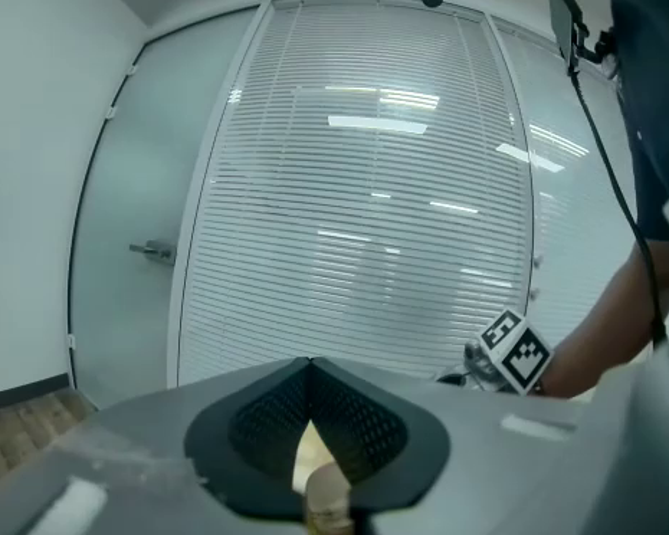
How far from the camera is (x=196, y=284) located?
0.62 m

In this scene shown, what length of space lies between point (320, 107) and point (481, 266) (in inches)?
28.55

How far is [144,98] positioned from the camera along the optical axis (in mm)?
638

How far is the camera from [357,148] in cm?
61.9

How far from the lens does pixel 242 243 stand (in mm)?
622

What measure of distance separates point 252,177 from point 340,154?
29.0 centimetres

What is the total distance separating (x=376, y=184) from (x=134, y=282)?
38.08 inches

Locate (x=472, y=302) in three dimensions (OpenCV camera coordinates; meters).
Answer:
(0.411, 0.110, 0.610)

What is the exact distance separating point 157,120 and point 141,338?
96.5cm

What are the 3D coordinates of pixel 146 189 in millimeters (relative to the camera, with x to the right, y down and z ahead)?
(-755, -307, 639)

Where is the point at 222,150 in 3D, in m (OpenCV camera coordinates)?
(-0.379, -0.404, 0.614)

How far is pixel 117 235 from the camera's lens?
0.65 metres

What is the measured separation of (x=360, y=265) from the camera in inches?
24.38

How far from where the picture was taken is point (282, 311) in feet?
2.04

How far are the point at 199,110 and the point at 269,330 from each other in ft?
2.92

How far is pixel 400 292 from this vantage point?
2.021ft

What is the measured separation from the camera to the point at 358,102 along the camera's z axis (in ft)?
2.03

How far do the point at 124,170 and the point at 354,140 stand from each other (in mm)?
1017
